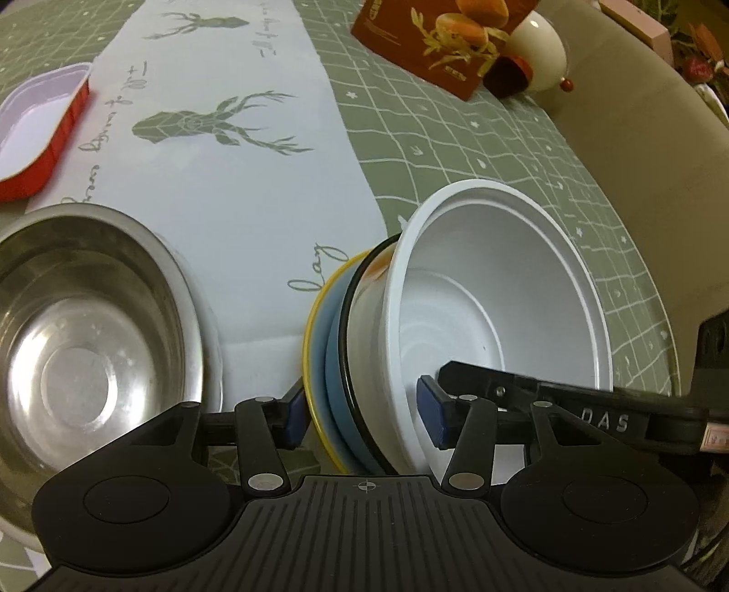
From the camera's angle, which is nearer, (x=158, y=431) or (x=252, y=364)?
(x=158, y=431)

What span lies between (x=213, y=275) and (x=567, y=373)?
0.216 m

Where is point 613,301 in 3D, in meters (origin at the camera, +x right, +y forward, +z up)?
(0.340, 0.378, 0.000)

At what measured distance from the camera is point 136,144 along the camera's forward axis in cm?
21.7

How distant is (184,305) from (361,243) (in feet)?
0.478

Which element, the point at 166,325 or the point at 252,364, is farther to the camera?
the point at 252,364

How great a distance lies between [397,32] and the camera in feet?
1.363

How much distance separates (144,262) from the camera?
0.460 ft

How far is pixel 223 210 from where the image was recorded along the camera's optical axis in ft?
0.725

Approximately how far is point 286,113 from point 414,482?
0.328m

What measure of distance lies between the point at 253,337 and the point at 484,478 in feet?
0.524

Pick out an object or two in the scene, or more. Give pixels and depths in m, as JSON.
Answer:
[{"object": "red printed box", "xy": [437, 41], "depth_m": 0.407}, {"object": "round stainless steel bowl", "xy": [86, 345], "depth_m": 0.148}, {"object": "white deer-print runner", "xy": [237, 181], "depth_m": 0.235}, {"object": "white plastic bowl", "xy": [492, 296], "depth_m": 0.180}]

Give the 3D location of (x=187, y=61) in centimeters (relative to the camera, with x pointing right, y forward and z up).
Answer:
(-20.8, 28.4, 28.1)

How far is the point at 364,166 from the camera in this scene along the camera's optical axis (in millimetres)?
292

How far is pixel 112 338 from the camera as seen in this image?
15.6 cm

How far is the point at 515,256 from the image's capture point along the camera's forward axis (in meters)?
0.163

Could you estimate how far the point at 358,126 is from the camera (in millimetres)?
319

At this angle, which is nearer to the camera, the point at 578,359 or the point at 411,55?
the point at 578,359
